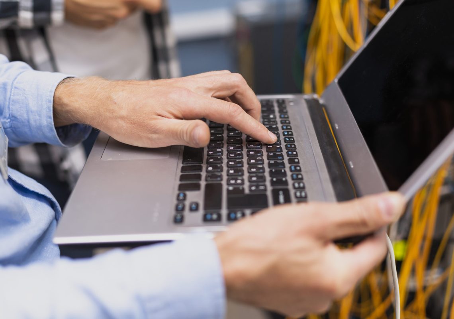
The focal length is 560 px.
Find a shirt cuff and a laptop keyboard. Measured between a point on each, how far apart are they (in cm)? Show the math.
Shirt cuff: pixel (40, 111), depth ≈ 58.5 cm
Laptop keyboard: pixel (241, 171), depth ≈ 52.9 cm
Offset across the image ≈ 21.6 cm
Depth offset = 58.5 − 52.9 = 5.6 cm
Distance = √(offset across the image² + depth offset²) = √(21.6² + 5.6²) = 22.3 cm
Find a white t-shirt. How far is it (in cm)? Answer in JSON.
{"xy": [103, 50], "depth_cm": 85.7}
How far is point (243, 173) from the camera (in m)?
0.526
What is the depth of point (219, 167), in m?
0.538
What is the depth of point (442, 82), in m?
0.492
